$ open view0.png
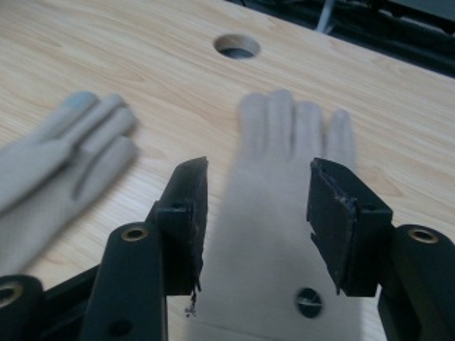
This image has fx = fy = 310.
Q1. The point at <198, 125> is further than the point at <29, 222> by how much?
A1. 0.075 m more distance.

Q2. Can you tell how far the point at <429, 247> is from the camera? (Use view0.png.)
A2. The camera is 0.064 m from the point at <429, 247>.

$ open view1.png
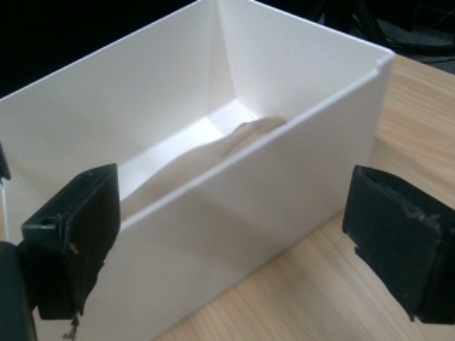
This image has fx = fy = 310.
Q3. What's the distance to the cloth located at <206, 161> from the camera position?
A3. Roughly 0.298 m.

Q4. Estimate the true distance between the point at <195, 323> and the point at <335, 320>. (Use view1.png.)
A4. 0.108 m or so.

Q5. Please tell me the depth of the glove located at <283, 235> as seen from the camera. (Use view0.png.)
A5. Looks like 0.176 m.

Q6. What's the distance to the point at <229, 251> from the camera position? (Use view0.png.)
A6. Looks like 0.172 m.

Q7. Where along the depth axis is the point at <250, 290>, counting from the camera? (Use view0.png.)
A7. I'd estimate 0.159 m.

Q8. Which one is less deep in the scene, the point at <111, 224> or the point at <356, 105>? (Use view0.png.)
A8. The point at <111, 224> is nearer the lens.

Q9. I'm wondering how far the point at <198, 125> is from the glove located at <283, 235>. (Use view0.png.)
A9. 0.116 m or so.

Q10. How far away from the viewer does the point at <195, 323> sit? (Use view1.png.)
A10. About 0.250 m.

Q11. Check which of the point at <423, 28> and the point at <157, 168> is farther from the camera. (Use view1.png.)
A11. The point at <423, 28> is the farther one.

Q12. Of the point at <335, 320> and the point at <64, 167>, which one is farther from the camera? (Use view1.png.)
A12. The more distant is the point at <64, 167>.

